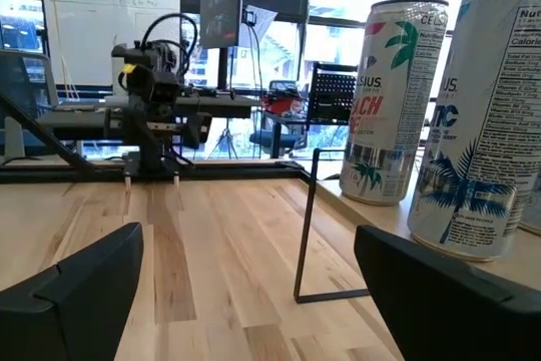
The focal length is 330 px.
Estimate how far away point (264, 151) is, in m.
3.46
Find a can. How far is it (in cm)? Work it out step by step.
Position in the image: (406, 25)
Edge pixels: (355, 90), (425, 106)
Span in pixels = sqrt((425 - 355)^2 + (106 - 90)^2) = 72 px
True span: about 5.4 cm
Distance from the camera = focal length * true span / span in pixels = 330 * 5.4 / 72 = 24.8 cm
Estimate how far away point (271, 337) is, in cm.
32.1
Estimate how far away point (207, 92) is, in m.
1.24
